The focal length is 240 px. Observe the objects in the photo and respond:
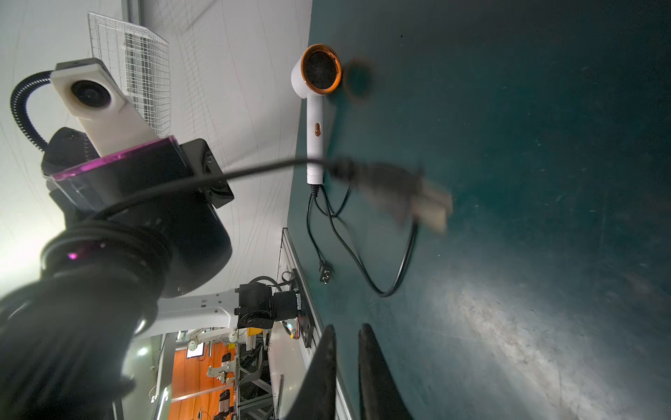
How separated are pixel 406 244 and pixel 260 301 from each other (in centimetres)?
41.4

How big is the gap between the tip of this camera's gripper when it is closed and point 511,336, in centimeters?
13.4

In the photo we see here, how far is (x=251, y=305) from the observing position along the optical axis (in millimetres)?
517

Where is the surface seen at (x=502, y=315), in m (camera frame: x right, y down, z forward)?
(0.112, 0.072, 0.166)

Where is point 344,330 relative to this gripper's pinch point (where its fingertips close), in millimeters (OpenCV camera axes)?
(2, 140, 287)

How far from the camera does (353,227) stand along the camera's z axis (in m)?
0.374

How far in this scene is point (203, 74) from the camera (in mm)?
622

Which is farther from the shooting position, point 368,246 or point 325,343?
point 368,246

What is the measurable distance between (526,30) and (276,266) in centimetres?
91.8

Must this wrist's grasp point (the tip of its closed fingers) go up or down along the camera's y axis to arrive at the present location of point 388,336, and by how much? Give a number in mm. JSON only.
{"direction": "down", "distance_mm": 95}

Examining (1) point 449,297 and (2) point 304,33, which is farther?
(2) point 304,33

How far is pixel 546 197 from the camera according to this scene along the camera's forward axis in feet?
0.480

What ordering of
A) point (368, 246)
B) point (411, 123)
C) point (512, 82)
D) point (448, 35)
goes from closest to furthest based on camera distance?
point (512, 82) → point (448, 35) → point (411, 123) → point (368, 246)

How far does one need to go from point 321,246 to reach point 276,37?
1.816 ft

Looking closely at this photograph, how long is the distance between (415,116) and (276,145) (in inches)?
23.06

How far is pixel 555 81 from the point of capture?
14.5 cm

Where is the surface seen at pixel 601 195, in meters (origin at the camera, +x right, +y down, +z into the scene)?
(0.136, -0.005, 0.125)

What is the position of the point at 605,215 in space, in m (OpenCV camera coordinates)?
(0.137, 0.005, 0.123)

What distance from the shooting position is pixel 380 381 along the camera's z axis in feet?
0.217

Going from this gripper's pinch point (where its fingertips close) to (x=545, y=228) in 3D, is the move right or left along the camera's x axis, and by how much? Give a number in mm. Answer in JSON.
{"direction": "right", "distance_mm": 124}

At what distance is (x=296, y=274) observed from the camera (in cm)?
64.3

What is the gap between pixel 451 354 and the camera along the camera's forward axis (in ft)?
0.659

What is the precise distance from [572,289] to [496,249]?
45 millimetres

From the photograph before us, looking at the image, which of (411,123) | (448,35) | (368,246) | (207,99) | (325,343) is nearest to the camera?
(325,343)

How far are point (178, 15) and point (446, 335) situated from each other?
2.636ft

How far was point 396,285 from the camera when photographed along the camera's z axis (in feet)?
0.886

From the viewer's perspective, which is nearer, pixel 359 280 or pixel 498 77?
pixel 498 77
